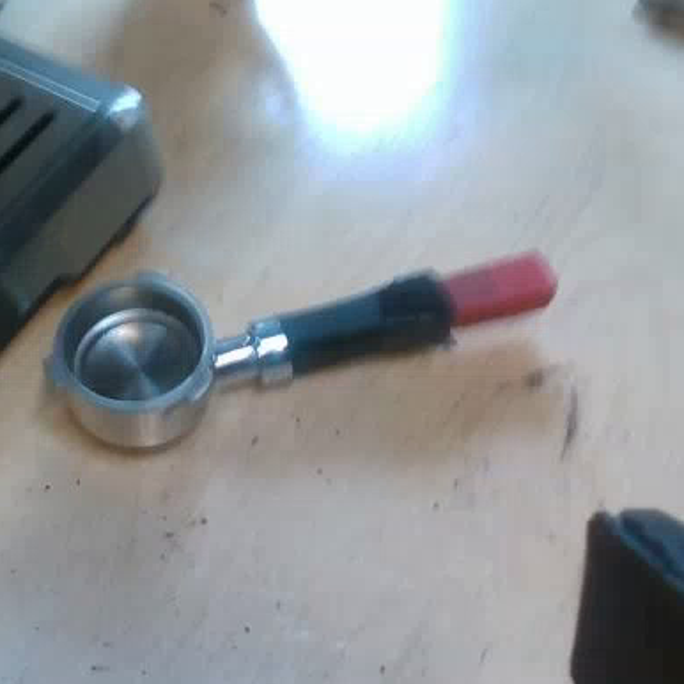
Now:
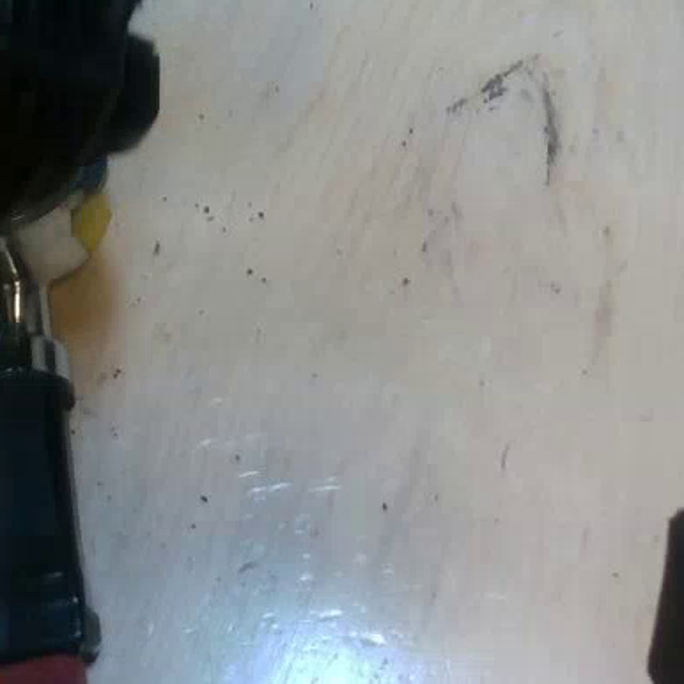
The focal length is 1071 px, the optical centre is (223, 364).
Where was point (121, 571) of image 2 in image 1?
[174, 667]
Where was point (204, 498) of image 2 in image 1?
[247, 629]
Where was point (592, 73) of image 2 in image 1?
[613, 385]
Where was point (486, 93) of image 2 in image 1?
[527, 381]
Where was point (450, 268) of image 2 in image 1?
[472, 504]
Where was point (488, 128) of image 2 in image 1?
[523, 408]
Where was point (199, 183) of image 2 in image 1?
[296, 401]
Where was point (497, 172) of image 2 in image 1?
[523, 442]
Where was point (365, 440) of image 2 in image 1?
[379, 616]
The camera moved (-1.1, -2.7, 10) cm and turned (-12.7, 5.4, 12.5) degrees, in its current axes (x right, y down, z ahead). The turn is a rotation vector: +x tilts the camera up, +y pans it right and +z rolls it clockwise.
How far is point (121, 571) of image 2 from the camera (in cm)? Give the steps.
Match in image 1: (174, 667)
Lens distortion: small
Without the rotation = (174, 667) rotated by (12.7, -5.4, -12.5) degrees = (116, 439)
Parallax in y = 439 - 571 = -132 px
Pixels from centre = 439 - 364 = 75 px
Depth = (focal length · move down - pixels from centre · move ahead) / parallax = (1071 · (-2.7) - 75 · 10) / (-132) = (-2891.7 - 750) / (-132) = -3641.7 / (-132) = 27.6 cm
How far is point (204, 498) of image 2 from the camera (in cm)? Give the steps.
Match in image 1: (247, 629)
Lens distortion: small
Without the rotation = (247, 629) rotated by (12.7, -5.4, -12.5) degrees = (177, 388)
Parallax in y = 388 - 498 = -110 px
Pixels from centre = 388 - 364 = 24 px
Depth = (focal length · move down - pixels from centre · move ahead) / parallax = (1071 · (-2.7) - 24 · 10) / (-110) = (-2891.7 - 240) / (-110) = -3131.7 / (-110) = 28.5 cm
